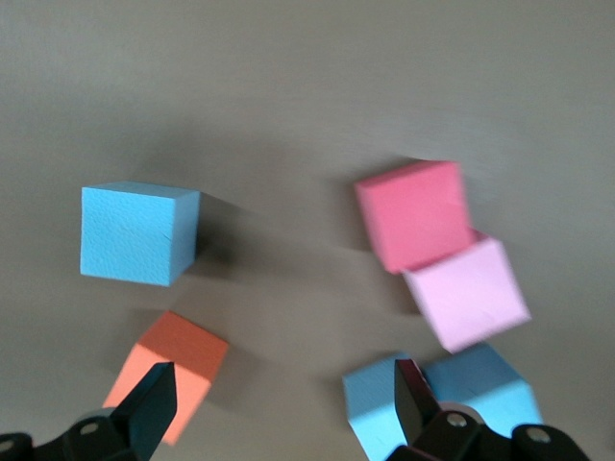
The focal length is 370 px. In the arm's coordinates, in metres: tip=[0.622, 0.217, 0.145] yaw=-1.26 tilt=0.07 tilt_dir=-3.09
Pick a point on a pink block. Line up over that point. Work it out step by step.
Pink block: at (468, 297)
Going straight down, the gripper lands at: (298, 271)
Error right in the image ≈ 0.119 m
Error up in the image ≈ -0.002 m
Image right, in the arm's axes = (cos(yaw), sin(yaw)) = (cos(-1.26), sin(-1.26)) = (0.306, -0.952)
Image up, in the arm's axes = (-sin(yaw), cos(yaw)) = (0.952, 0.306)
Move = error right × image right + error up × image up = 0.119 × (0.306, -0.952) + (-0.002) × (0.952, 0.306) = (0.035, -0.114) m
New position = tip + move = (0.622, 0.217) + (0.035, -0.114) = (0.657, 0.103) m
Distance to move = √(0.035² + (-0.114)²) = 0.119 m
Lined up before moving (within 0.02 m)? 0.119 ≥ 0.02, so no
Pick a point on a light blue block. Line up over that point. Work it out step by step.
Light blue block: at (368, 386)
Going straight down, the gripper lands at: (298, 271)
Error right in the image ≈ 0.057 m
Error up in the image ≈ -0.089 m
Image right, in the arm's axes = (cos(yaw), sin(yaw)) = (cos(-1.26), sin(-1.26)) = (0.306, -0.952)
Image up, in the arm's axes = (-sin(yaw), cos(yaw)) = (0.952, 0.306)
Move = error right × image right + error up × image up = 0.057 × (0.306, -0.952) + (-0.089) × (0.952, 0.306) = (-0.067, -0.081) m
New position = tip + move = (0.622, 0.217) + (-0.067, -0.081) = (0.555, 0.136) m
Distance to move = √((-0.067)² + (-0.081)²) = 0.105 m
Lined up before moving (within 0.02 m)? 0.105 ≥ 0.02, so no
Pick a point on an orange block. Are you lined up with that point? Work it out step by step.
Orange block: at (174, 340)
Going straight down, the gripper lands at: (298, 271)
Error right in the image ≈ -0.094 m
Error up in the image ≈ -0.045 m
Image right, in the arm's axes = (cos(yaw), sin(yaw)) = (cos(-1.26), sin(-1.26)) = (0.306, -0.952)
Image up, in the arm's axes = (-sin(yaw), cos(yaw)) = (0.952, 0.306)
Move = error right × image right + error up × image up = -0.094 × (0.306, -0.952) + (-0.045) × (0.952, 0.306) = (-0.072, 0.076) m
New position = tip + move = (0.622, 0.217) + (-0.072, 0.076) = (0.550, 0.293) m
Distance to move = √((-0.072)² + 0.076²) = 0.105 m
Lined up (within 0.02 m)? 0.105 ≥ 0.02, so no
